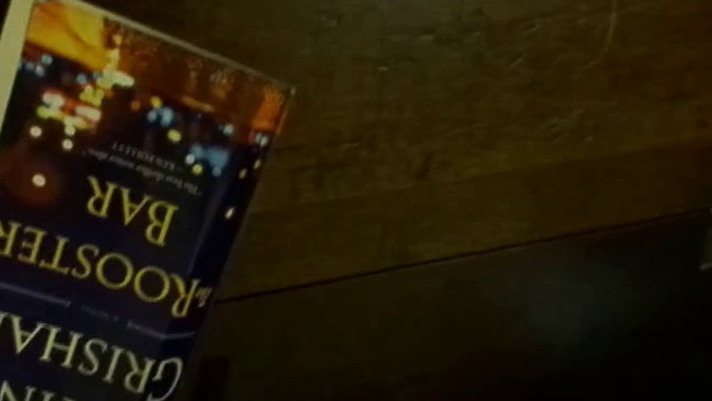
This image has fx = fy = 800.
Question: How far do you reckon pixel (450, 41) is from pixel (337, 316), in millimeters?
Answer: 132 mm.

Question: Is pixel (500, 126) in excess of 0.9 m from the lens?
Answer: No.

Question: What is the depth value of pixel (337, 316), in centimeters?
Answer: 37.3 cm.

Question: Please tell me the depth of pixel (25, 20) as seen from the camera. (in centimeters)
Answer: 27.4 cm.

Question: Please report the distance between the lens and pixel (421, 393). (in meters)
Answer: 0.399 m.

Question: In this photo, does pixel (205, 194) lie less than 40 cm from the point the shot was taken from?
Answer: Yes.

